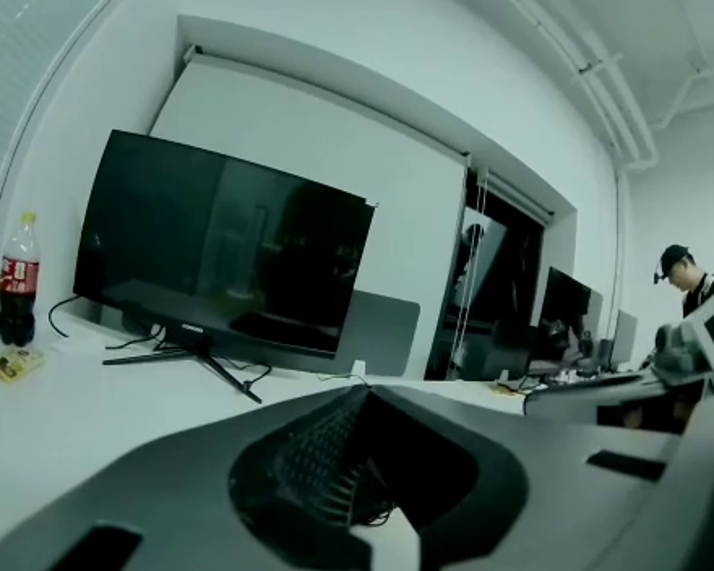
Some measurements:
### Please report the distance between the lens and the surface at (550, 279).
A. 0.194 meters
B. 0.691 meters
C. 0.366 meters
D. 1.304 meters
B

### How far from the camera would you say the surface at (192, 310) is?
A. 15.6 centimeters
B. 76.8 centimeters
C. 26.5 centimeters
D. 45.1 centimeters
D

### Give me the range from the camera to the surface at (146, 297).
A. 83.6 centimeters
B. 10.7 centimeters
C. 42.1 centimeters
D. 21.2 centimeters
C

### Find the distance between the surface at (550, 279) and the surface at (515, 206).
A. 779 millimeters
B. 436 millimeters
A

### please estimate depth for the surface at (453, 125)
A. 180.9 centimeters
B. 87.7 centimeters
B

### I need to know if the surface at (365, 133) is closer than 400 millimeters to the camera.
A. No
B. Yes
A

